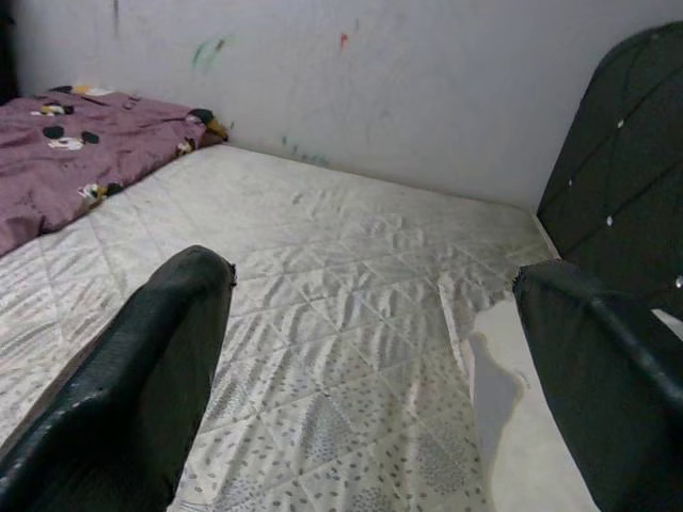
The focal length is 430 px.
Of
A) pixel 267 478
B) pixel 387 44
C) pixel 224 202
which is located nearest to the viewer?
pixel 267 478

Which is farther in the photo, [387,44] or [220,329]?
[387,44]

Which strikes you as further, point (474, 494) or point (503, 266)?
point (503, 266)

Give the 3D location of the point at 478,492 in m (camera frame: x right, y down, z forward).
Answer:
(0.162, 0.287, 0.517)

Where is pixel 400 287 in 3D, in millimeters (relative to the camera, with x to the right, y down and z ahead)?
(117, 74, 865)

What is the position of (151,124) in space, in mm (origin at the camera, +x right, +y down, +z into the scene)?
(-584, -386, 1340)

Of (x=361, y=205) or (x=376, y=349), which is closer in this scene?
(x=376, y=349)

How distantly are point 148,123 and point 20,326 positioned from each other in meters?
0.89

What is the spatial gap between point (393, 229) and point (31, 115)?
109.1cm

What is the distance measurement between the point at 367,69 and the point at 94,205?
809mm

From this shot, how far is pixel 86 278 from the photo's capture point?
29.02 inches

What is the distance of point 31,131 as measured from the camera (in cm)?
117.4

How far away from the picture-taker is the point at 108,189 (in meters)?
1.01

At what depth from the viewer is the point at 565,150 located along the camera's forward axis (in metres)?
1.20

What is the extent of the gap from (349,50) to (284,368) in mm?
976

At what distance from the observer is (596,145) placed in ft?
3.39

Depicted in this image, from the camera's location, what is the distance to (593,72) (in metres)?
1.14

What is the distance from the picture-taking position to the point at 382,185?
1.33 meters

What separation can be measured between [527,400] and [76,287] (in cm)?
68.8

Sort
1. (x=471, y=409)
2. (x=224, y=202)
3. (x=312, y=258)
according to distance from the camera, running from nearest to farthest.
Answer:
(x=471, y=409) < (x=312, y=258) < (x=224, y=202)

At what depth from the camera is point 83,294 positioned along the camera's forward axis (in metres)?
0.70

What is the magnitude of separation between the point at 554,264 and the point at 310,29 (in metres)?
1.33

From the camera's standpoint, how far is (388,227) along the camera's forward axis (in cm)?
108.9
